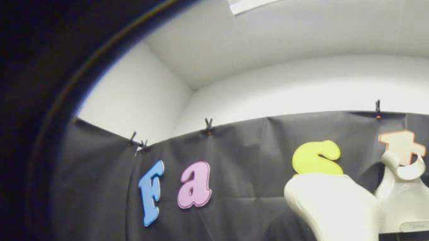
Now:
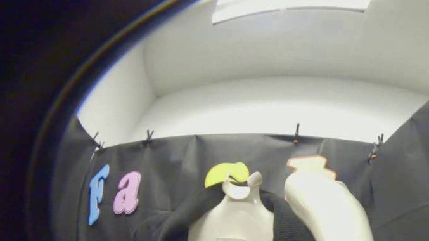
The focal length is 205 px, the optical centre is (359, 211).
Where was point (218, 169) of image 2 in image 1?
[305, 148]
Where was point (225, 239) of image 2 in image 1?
[411, 222]
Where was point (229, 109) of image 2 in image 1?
[291, 89]
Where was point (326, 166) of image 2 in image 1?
[414, 140]
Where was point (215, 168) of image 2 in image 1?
[302, 147]
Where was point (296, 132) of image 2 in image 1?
[377, 108]
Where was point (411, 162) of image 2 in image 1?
out of view
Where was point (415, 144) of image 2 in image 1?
out of view
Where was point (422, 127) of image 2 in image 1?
out of view
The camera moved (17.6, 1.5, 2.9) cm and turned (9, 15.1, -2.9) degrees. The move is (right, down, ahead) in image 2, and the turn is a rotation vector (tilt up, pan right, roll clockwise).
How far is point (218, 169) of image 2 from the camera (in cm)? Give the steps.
Same point in image 1: (305, 148)
Lens distortion: too large to triangulate
Depth by eye ≈ 64.6 cm
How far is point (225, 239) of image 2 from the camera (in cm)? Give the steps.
Same point in image 1: (411, 222)
Lens distortion: too large to triangulate
Depth by eye ≈ 23.3 cm
